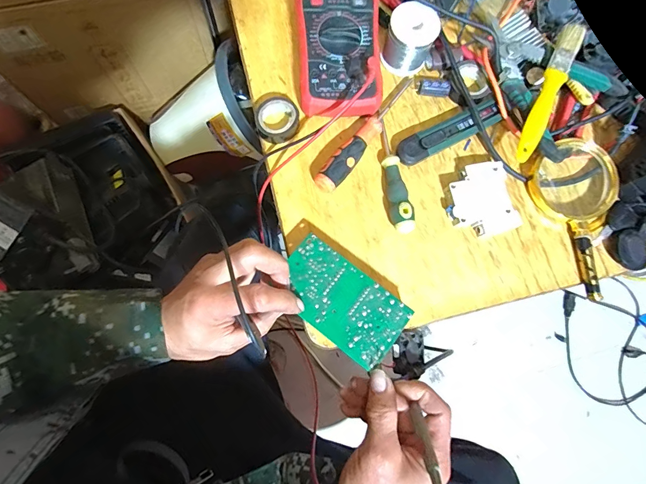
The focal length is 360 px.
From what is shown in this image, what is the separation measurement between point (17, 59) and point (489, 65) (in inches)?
30.40

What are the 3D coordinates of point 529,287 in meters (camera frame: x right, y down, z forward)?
(0.218, 0.048, 0.384)

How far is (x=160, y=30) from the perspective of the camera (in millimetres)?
674

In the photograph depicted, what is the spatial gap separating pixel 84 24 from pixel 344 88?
1.733 feet

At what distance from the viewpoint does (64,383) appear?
0.300 m

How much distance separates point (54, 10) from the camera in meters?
0.578

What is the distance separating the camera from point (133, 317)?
318 mm

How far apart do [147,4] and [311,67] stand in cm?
43.1

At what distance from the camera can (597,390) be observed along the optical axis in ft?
2.933

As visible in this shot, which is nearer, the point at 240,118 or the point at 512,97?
the point at 512,97

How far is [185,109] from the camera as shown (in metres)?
0.756

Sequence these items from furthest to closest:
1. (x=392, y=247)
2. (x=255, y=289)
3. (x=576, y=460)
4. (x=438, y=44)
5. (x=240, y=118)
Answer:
(x=576, y=460), (x=240, y=118), (x=438, y=44), (x=392, y=247), (x=255, y=289)

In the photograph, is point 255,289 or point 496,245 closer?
point 255,289

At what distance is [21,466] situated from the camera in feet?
0.814

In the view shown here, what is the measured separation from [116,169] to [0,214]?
0.213 meters

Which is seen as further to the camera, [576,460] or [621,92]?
[576,460]

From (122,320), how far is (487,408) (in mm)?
883

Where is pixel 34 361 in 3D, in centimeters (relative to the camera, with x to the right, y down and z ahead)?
(-22.4, 9.3, 28.3)

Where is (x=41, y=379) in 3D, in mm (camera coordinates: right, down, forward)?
(-226, 110, 293)

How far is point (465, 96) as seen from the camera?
41.2cm

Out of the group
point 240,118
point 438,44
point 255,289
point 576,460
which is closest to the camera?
point 255,289

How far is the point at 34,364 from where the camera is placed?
0.283 metres

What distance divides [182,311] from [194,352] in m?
0.043
